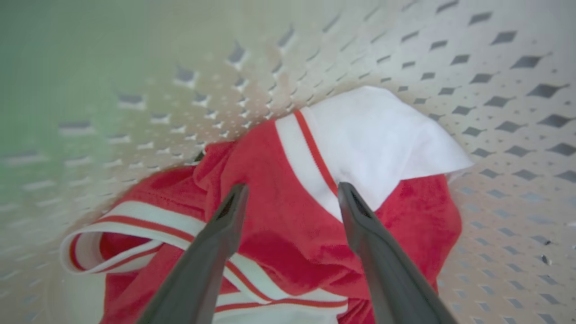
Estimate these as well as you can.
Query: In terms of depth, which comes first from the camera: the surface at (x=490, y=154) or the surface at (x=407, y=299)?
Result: The surface at (x=407, y=299).
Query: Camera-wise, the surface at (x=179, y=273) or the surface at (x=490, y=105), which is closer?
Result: The surface at (x=179, y=273).
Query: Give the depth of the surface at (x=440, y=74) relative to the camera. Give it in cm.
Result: 9.0 cm.
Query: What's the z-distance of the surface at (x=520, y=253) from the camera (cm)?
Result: 11.0 cm.
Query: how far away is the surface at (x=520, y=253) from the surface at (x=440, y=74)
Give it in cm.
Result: 10.6 cm.
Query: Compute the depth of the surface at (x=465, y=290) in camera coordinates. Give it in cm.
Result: 14.6 cm.
